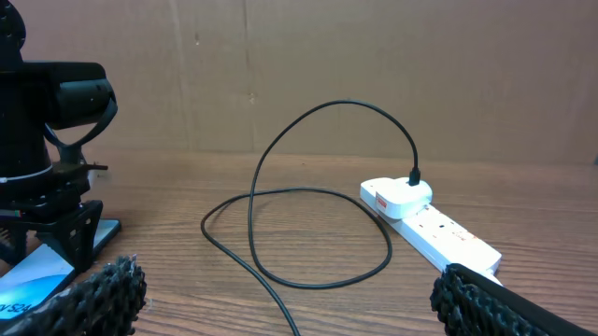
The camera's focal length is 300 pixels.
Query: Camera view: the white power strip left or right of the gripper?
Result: right
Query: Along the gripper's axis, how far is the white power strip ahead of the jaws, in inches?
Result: 8.0
